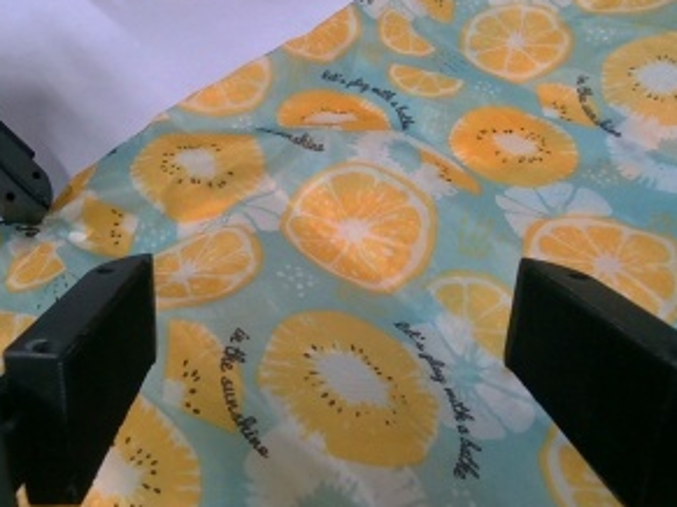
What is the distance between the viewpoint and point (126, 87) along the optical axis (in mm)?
234

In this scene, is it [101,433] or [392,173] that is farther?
[392,173]

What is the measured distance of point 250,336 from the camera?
5.85 inches

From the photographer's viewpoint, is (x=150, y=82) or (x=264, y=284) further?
(x=150, y=82)

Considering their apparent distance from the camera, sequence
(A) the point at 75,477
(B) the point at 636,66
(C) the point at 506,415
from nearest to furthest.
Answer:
1. (A) the point at 75,477
2. (C) the point at 506,415
3. (B) the point at 636,66

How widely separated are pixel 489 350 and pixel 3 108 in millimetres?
236

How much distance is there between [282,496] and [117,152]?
141 mm

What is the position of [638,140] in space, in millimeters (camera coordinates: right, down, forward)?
(117, -45, 212)

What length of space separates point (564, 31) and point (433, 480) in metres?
0.221

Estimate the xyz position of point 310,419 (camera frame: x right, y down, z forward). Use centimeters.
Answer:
(-0.8, 4.4, 13.6)

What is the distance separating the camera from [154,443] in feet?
0.420

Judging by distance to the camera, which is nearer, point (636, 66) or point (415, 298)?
point (415, 298)

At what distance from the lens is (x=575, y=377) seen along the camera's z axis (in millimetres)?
89

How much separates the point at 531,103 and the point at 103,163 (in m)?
0.180

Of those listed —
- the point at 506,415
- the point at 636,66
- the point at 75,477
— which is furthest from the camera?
the point at 636,66

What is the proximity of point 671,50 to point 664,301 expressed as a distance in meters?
0.139

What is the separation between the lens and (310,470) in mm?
129

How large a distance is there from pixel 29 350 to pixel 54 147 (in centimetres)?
17.8

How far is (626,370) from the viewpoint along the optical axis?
0.256 ft

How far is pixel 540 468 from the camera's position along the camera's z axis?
0.133m

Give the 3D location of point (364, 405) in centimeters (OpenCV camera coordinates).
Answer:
(0.7, 4.1, 13.9)

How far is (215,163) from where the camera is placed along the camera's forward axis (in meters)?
0.194

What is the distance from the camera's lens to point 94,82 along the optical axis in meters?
0.235
